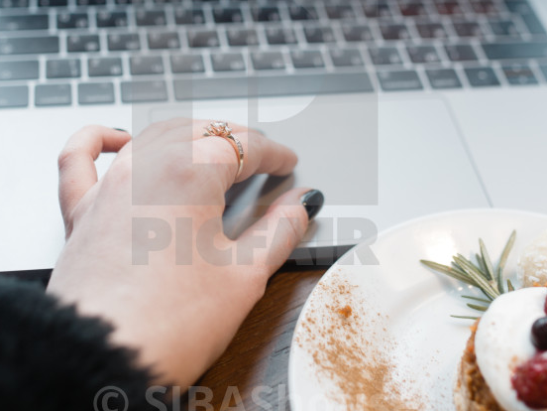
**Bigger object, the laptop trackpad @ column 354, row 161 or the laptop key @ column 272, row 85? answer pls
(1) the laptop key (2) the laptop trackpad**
(2) the laptop trackpad

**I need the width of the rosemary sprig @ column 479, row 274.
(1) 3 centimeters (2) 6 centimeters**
(1) 3 centimeters

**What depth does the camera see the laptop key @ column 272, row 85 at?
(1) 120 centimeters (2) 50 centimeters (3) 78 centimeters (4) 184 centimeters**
(2) 50 centimeters

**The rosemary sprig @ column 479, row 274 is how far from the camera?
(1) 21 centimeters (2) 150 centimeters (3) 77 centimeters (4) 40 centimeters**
(4) 40 centimeters

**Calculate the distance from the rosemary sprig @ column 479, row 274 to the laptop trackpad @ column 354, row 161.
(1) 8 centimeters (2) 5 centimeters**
(1) 8 centimeters

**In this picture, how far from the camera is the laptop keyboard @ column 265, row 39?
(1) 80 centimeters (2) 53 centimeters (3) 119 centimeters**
(2) 53 centimeters

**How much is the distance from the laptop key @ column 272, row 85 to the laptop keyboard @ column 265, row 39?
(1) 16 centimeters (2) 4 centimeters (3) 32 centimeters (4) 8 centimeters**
(2) 4 centimeters

